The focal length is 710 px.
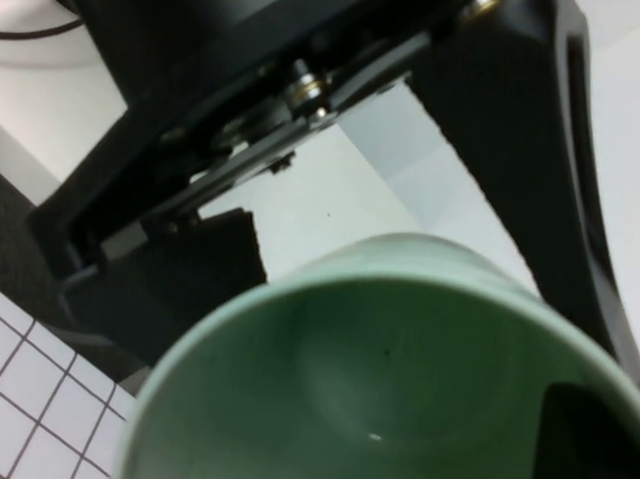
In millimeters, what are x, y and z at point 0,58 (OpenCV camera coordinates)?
(-261, -148, 585)

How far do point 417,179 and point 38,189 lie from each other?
2.739 feet

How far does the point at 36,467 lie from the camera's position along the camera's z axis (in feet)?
1.493

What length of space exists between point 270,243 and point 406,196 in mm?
539

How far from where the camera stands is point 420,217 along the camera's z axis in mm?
1242

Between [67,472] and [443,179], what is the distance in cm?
91.3

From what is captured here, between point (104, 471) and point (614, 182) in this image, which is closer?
point (104, 471)

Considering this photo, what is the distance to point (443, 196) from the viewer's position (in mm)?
1239

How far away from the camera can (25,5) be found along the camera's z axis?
2.128 ft

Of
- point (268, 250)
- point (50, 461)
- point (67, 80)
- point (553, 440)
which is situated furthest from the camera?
point (268, 250)

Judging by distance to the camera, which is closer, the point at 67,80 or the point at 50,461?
the point at 50,461

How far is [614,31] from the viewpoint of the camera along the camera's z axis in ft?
3.538

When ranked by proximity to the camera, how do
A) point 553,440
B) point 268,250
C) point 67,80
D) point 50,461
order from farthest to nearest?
point 268,250
point 67,80
point 50,461
point 553,440

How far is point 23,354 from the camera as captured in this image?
1.617 ft

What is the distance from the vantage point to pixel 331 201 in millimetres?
1009

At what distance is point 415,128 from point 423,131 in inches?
0.64

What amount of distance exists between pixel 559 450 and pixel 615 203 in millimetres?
901

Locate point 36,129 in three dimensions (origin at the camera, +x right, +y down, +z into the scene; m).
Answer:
(-0.229, -0.089, 0.576)

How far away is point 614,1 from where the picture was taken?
106.8 cm

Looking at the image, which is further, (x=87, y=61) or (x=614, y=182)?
(x=614, y=182)

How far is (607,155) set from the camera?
990 millimetres

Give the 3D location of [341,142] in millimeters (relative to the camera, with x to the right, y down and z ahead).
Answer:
(36, -160, 1167)

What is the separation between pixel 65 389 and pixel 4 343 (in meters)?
0.054
